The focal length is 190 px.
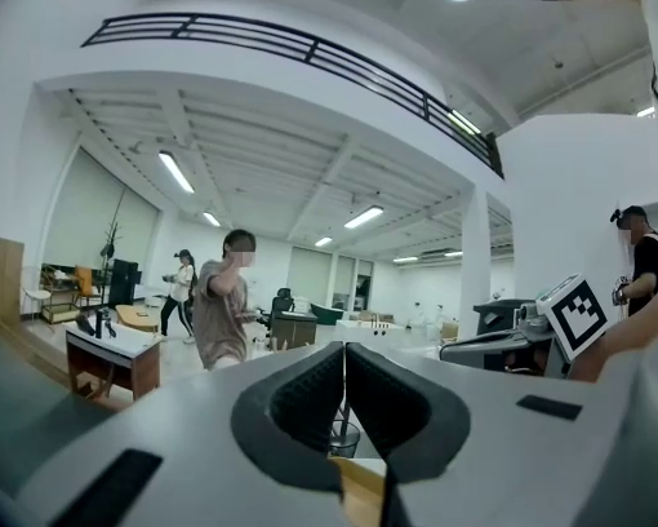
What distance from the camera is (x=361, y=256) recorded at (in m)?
5.355

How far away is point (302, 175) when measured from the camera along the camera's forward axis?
2.656 m

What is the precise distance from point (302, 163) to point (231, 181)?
1650 mm

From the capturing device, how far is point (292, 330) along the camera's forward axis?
3.387m

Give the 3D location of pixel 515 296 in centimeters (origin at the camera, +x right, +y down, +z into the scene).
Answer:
(245.1, 49.3, 195.2)

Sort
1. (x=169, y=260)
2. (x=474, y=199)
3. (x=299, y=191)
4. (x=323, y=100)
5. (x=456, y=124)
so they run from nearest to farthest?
(x=323, y=100), (x=474, y=199), (x=456, y=124), (x=299, y=191), (x=169, y=260)

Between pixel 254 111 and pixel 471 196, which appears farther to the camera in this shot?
pixel 471 196

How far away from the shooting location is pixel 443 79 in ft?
7.815

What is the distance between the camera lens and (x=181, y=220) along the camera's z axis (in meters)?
4.615

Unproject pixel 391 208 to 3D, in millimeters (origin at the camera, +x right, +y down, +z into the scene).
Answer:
(1167, -1022, 3434)

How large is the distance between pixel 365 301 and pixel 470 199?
378.9cm

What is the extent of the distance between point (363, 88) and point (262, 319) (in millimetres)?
4068

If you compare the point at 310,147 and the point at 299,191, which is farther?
the point at 299,191

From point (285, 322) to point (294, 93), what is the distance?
10.584 feet

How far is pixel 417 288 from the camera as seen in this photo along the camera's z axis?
5.359m

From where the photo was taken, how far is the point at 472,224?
1826mm

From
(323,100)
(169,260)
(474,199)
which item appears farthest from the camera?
(169,260)

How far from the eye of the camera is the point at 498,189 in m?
1.990

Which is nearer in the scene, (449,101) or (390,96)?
(390,96)

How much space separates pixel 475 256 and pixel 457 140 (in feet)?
5.238

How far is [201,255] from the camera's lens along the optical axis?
192.34 inches

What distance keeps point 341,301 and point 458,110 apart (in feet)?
19.878

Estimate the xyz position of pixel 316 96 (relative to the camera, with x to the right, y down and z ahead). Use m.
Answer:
(-0.116, -1.295, 1.214)
